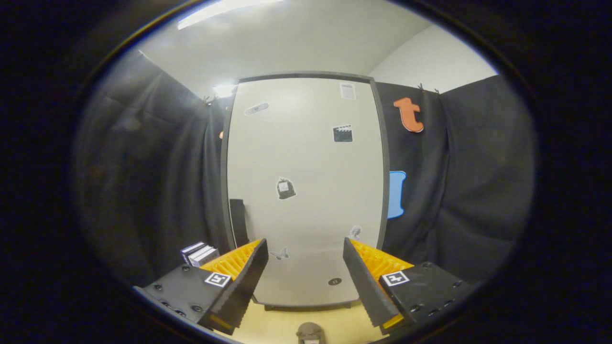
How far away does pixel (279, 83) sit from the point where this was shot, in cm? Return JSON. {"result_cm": 27.2}
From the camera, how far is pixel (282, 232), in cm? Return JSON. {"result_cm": 28.5}
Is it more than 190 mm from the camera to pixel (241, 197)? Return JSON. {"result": true}
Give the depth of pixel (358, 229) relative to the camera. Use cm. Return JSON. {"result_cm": 29.2}
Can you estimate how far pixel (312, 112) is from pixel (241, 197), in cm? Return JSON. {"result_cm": 23.0}
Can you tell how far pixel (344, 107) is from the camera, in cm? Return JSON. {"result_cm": 28.0}
